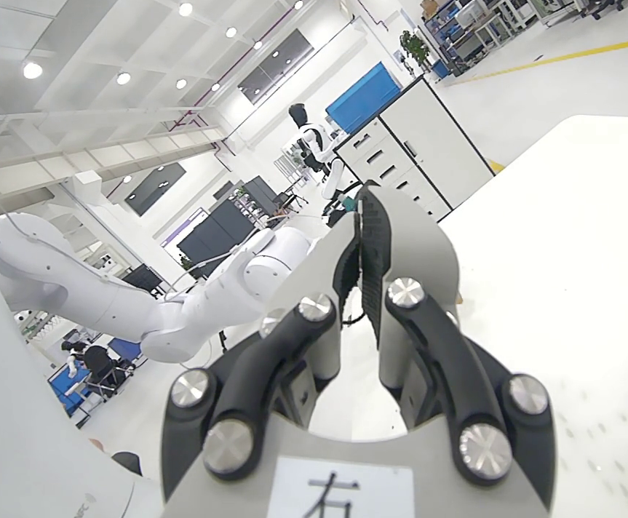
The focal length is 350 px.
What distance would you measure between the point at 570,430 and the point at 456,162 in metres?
2.083

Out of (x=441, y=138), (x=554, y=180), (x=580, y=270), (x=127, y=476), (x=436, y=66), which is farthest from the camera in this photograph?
(x=436, y=66)

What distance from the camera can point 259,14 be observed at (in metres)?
5.210

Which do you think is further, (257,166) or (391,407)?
(257,166)

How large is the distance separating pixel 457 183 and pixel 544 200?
5.835 ft

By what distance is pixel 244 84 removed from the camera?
5.853m

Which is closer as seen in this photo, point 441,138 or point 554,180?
point 554,180

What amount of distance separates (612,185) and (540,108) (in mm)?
2811

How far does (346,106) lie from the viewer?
6.735 ft

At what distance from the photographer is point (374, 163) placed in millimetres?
2111

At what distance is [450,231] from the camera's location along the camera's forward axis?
657 millimetres

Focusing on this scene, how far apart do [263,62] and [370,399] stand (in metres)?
6.360

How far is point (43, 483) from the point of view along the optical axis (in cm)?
36.6

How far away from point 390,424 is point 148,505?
0.958 ft

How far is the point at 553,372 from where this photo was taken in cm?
31.2

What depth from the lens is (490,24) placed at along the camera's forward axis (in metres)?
4.941

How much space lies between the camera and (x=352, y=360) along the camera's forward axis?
2.030ft

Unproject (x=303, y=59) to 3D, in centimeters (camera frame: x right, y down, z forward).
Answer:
(-17.3, -340.9, 556.8)

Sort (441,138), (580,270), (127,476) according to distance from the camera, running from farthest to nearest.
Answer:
(441,138) → (127,476) → (580,270)

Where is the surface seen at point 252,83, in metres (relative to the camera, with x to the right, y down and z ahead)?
(-1.052, -3.076, 5.828)

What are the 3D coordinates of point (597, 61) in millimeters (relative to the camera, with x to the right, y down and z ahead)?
(2234, -1537, 2316)

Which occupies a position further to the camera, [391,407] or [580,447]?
[391,407]

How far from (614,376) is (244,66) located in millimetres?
6582
